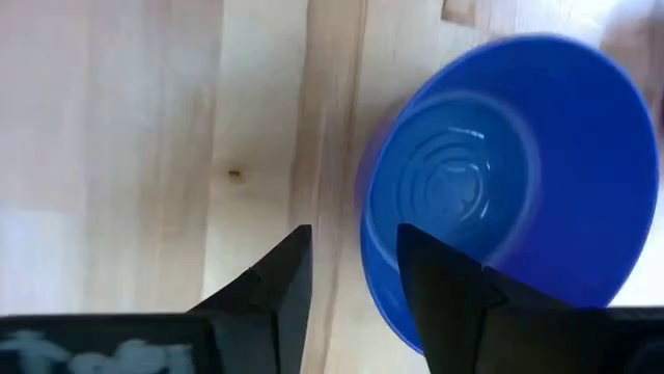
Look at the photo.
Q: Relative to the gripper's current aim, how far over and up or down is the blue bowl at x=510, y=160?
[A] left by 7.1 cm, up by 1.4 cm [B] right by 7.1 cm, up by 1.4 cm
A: B
